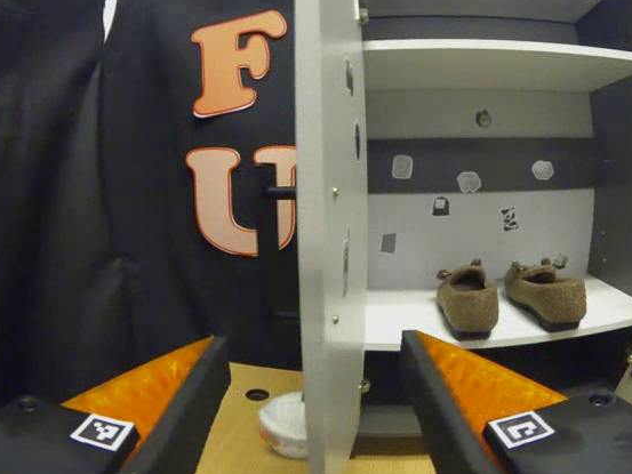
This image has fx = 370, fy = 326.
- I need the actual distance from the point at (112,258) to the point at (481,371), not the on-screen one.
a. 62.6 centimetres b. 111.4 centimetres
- b
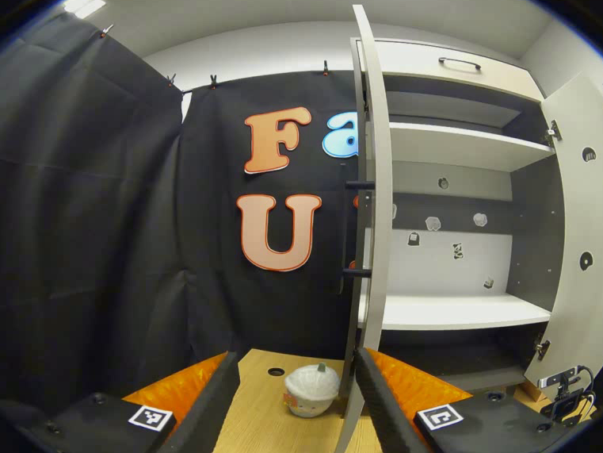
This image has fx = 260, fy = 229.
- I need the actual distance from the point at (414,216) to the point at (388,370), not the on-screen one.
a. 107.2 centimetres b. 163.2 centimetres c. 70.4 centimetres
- c
